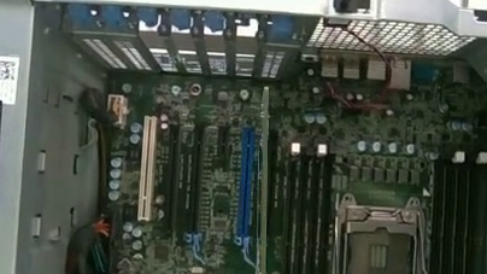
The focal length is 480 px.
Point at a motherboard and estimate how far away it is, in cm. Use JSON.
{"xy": [363, 153], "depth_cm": 40.1}
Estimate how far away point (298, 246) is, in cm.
39.7
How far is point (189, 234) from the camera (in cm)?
38.7
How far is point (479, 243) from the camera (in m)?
0.398
